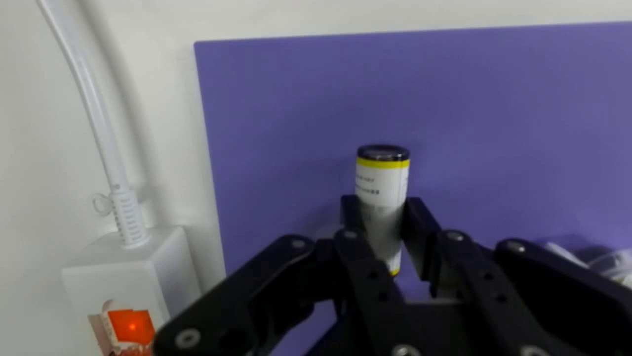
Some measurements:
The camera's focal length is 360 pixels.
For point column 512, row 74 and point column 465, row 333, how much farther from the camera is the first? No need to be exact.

8 cm

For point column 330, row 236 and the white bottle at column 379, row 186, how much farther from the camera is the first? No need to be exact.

4 cm

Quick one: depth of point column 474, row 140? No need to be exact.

18 cm

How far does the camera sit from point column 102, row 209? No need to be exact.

19 cm

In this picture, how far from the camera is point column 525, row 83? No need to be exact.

17 cm

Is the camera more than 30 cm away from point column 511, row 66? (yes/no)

no

